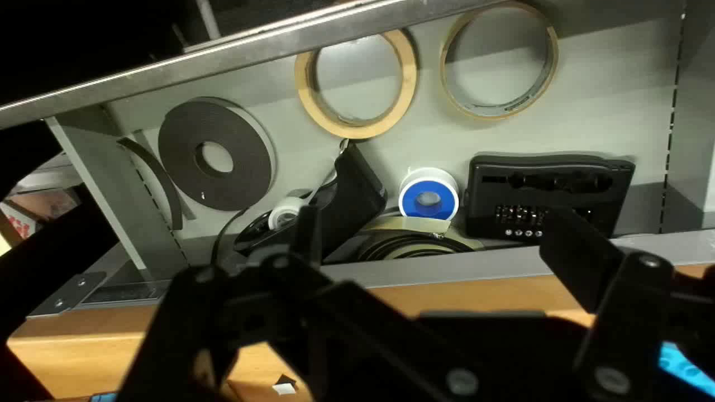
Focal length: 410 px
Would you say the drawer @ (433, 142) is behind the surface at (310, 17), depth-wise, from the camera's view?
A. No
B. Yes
B.

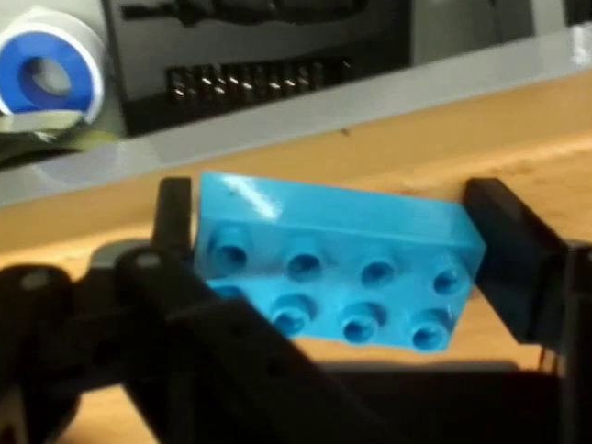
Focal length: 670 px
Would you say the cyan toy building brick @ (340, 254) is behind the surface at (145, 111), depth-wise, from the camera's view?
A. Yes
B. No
B.

